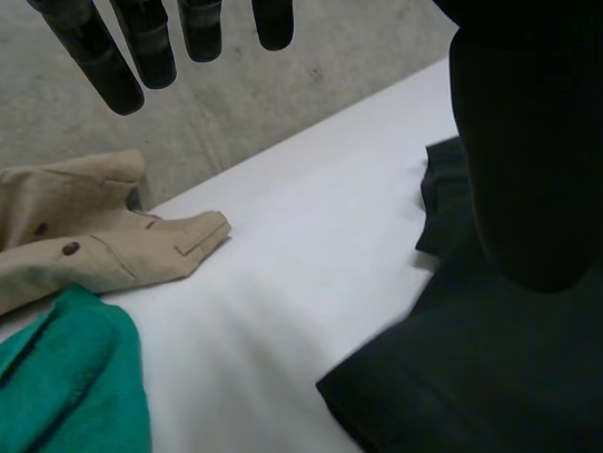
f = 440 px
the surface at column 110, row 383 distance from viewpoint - 270 mm
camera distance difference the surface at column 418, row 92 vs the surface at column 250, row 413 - 442 mm
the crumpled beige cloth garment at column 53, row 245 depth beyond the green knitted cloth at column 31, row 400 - 131 mm
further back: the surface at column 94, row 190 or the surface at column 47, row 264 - The surface at column 94, row 190
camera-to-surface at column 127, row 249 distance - 376 mm
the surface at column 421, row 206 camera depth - 346 mm
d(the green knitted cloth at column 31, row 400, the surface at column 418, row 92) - 618 mm
